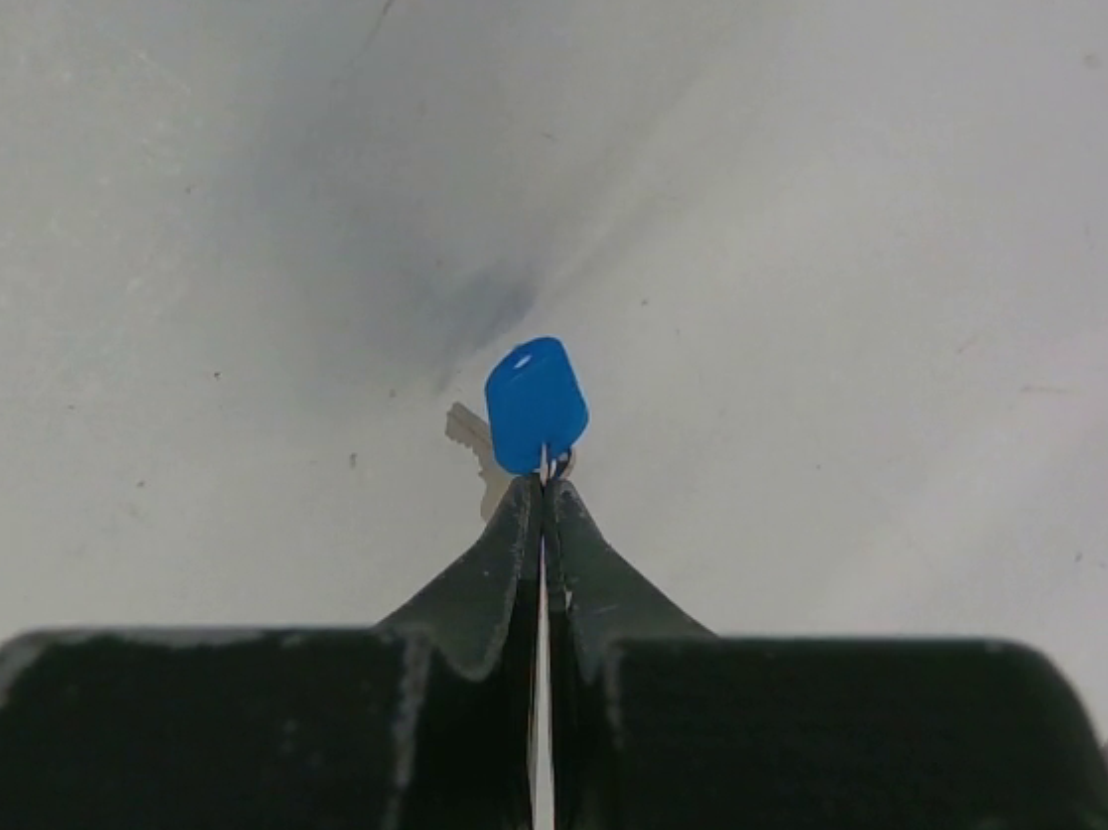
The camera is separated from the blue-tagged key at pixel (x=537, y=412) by 17cm.
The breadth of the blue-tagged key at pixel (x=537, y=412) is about 2cm.
